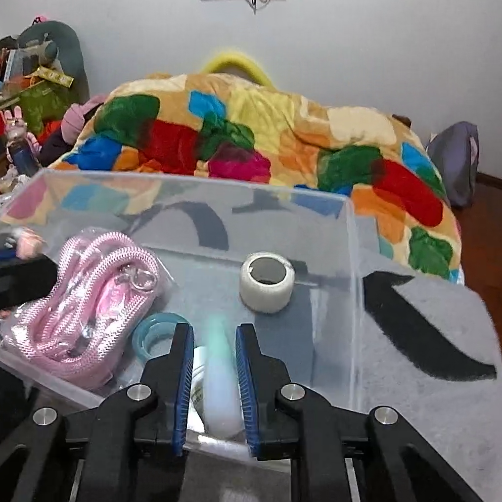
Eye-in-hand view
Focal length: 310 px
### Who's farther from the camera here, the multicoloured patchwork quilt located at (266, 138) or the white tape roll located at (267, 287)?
the multicoloured patchwork quilt

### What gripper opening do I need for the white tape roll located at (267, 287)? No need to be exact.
0.04 m

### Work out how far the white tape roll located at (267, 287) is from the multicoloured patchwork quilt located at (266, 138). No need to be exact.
0.60 m

